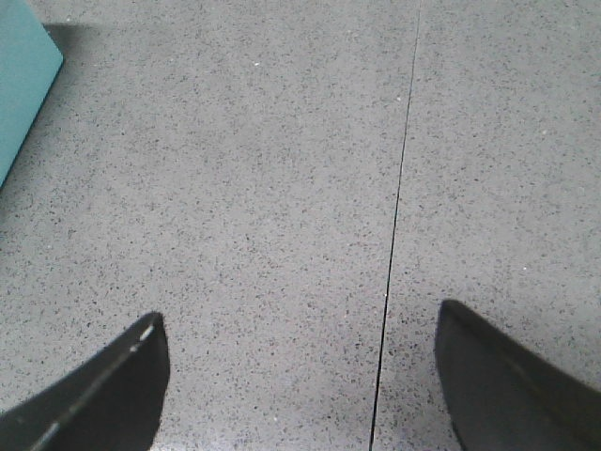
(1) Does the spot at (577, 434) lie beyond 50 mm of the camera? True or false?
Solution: True
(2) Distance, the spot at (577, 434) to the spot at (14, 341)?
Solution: 423 mm
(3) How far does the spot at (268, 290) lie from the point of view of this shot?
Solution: 363 mm
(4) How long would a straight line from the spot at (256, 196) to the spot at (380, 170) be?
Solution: 109 mm
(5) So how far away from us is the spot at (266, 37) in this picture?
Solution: 485 mm
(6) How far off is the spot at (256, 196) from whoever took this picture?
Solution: 402 mm
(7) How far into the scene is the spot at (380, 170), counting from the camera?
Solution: 394 mm
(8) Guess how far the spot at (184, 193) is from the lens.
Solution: 416 mm
